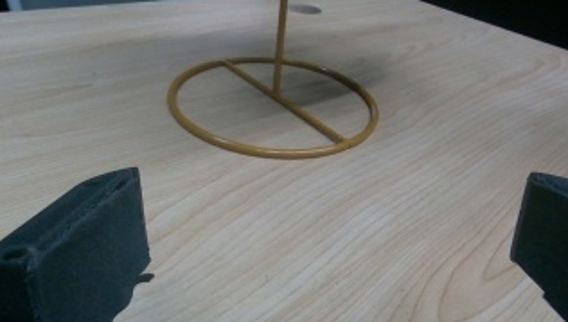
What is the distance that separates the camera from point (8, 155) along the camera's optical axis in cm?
22.1

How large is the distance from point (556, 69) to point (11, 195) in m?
0.540

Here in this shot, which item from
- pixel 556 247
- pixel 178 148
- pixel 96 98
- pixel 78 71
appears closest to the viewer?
pixel 556 247

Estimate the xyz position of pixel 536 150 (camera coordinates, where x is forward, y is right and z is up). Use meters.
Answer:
(0.289, 0.191, 0.008)

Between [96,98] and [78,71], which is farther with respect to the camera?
[78,71]

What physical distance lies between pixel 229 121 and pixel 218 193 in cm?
7.7

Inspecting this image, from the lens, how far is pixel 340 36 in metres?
0.459

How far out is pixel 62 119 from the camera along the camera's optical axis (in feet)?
0.839

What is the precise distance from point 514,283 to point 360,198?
0.282 ft

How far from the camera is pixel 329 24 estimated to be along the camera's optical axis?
499 mm

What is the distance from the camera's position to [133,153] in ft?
0.767

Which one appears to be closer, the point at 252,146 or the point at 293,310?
the point at 293,310

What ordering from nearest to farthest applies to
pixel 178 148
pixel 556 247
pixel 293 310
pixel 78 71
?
pixel 556 247 → pixel 293 310 → pixel 178 148 → pixel 78 71

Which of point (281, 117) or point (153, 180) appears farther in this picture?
point (281, 117)

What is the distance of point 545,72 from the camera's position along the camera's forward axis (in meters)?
0.442

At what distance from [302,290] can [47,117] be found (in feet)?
0.664

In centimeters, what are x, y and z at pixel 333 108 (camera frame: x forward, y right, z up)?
(30.8, 3.9, 4.1)

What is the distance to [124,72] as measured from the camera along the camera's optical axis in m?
0.321

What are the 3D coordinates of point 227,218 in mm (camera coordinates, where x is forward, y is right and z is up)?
(197, -28, -29)

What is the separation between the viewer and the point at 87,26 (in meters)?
0.401

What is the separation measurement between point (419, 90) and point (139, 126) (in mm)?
244

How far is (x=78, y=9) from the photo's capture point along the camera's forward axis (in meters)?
0.438
